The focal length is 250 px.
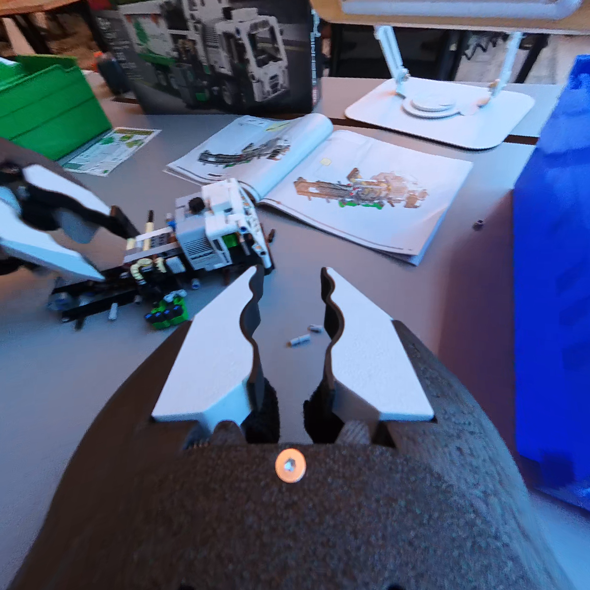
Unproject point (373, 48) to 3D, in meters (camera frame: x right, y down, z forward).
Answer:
(0.338, -1.066, 1.070)

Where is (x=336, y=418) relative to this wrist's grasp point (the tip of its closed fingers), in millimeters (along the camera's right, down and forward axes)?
(29, 98, 15)

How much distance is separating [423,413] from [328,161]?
326 millimetres

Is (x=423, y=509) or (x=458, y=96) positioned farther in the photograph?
(x=458, y=96)

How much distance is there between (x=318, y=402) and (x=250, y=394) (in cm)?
11.8

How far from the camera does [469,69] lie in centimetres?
209.7

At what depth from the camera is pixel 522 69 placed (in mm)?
1319

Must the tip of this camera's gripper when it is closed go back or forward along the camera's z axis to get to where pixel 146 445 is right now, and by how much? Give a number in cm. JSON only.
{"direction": "back", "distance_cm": 9.6}

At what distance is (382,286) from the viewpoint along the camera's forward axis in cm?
22.2

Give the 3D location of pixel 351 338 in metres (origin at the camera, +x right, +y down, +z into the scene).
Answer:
(0.020, 0.015, 0.086)

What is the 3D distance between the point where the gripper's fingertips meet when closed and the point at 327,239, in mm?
121

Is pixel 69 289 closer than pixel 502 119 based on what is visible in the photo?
Yes

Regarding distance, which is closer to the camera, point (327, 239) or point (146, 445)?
point (146, 445)

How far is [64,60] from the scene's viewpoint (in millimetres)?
423

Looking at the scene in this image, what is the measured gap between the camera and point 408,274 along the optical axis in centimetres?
22.5

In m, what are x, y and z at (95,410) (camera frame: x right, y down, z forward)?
(-0.155, 0.089, 0.192)

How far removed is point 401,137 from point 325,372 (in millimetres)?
391

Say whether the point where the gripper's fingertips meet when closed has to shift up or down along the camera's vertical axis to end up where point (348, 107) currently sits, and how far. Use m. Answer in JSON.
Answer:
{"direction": "up", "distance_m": 0.300}

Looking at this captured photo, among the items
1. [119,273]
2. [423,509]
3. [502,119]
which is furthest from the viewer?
[502,119]

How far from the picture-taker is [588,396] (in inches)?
4.22

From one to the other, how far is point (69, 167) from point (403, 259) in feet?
1.808

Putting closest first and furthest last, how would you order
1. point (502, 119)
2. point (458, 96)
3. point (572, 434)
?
point (572, 434)
point (502, 119)
point (458, 96)

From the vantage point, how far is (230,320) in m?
0.094

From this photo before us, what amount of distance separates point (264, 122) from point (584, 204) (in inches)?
16.49

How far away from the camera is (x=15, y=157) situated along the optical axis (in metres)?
0.213

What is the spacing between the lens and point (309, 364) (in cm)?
19.2

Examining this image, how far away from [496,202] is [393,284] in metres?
0.154
